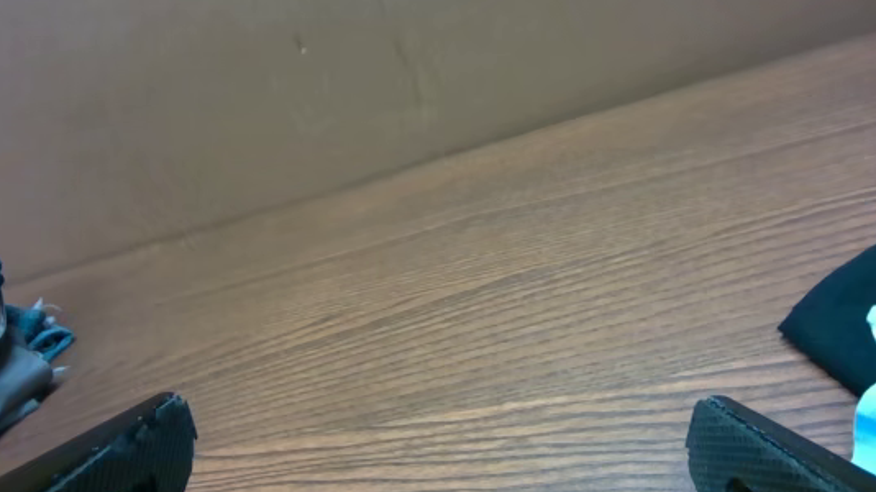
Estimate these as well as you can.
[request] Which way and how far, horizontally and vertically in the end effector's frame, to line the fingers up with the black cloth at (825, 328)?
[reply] 193 millimetres to the right and 84 millimetres down
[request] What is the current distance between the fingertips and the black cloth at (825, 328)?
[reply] 258 millimetres
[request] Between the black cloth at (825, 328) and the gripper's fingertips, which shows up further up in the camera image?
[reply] the black cloth at (825, 328)
